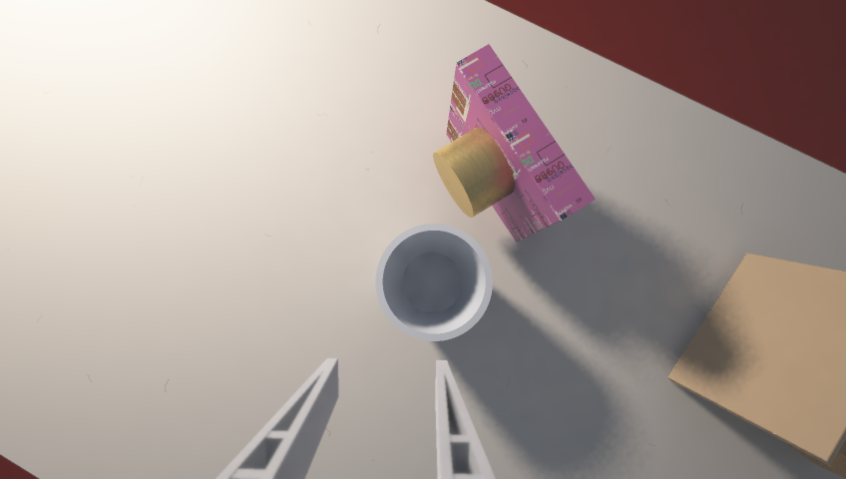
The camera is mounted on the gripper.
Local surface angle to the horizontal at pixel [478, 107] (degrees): 89°
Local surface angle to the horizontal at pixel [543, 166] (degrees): 0°
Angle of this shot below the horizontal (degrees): 83°
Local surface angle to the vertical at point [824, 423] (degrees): 30°
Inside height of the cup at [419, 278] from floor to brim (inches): 2.6 in
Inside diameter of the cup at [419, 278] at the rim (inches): 2.5 in
